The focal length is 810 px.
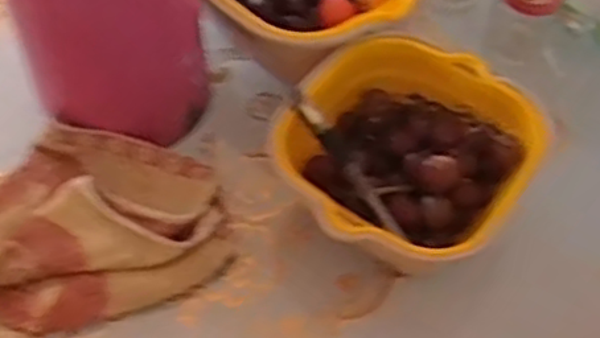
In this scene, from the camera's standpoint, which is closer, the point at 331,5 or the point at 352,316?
the point at 352,316

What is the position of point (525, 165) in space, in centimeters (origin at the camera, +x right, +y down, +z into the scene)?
(16.3, -0.2, 58.1)

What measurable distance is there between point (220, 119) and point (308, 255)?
14.8 cm

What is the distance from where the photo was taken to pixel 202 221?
0.588m

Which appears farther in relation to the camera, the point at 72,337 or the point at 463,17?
the point at 463,17

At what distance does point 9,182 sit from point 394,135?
290 millimetres

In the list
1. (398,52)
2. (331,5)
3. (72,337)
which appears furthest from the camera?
(331,5)

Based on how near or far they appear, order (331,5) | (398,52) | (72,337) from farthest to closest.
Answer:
(331,5), (398,52), (72,337)

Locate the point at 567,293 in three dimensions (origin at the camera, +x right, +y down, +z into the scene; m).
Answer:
(0.194, 0.091, 0.579)

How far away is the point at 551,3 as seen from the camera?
0.663m

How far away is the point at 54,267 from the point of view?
56.1 centimetres

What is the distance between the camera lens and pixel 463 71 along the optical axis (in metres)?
0.615

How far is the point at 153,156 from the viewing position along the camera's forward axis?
61.0cm

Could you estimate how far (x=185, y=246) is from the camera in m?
0.565

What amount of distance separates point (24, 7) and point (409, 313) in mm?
338

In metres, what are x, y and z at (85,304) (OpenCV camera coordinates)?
(-0.145, 0.092, 0.552)

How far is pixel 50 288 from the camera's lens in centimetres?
55.5

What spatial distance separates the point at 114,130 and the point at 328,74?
0.560 ft

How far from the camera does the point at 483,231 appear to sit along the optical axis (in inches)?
23.12

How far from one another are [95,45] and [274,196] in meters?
0.170

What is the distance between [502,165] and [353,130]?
0.382 feet

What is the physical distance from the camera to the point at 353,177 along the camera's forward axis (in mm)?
570

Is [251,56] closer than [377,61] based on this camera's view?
No
